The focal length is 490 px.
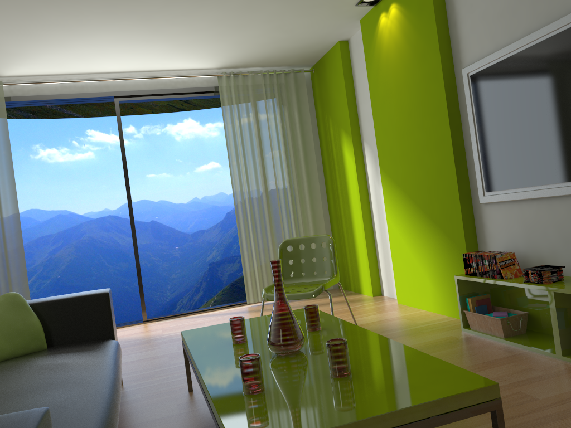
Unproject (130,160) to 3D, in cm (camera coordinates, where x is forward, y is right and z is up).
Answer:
(1121, -351, 122)

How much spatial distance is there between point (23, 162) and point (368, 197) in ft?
27.1

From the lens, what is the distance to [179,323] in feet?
16.3

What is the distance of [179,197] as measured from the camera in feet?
37.6

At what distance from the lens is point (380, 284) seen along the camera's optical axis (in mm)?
5053

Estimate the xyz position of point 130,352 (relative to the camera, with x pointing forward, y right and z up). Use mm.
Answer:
(4001, -1252, -1121)

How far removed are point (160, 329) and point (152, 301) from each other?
671 centimetres

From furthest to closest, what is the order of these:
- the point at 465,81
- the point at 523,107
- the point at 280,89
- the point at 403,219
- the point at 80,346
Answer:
the point at 280,89 → the point at 403,219 → the point at 465,81 → the point at 523,107 → the point at 80,346

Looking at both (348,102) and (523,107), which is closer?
(523,107)

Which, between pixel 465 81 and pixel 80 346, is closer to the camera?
pixel 80 346

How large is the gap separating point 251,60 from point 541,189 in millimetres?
3394

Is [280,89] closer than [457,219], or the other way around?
[457,219]

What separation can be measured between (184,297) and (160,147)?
3.52 meters

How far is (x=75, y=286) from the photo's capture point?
10639 millimetres

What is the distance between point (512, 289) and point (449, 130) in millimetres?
1167

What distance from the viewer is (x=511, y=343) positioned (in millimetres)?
2913

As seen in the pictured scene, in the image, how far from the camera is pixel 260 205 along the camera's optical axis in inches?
218

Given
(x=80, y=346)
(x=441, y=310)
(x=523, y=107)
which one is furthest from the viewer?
(x=441, y=310)

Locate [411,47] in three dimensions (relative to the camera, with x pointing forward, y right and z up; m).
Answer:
(3.83, 0.97, 1.29)

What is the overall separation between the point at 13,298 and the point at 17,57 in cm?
263

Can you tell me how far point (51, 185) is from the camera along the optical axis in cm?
1055

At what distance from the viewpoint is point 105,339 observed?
9.65 feet

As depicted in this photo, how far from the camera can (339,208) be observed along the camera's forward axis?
5552mm
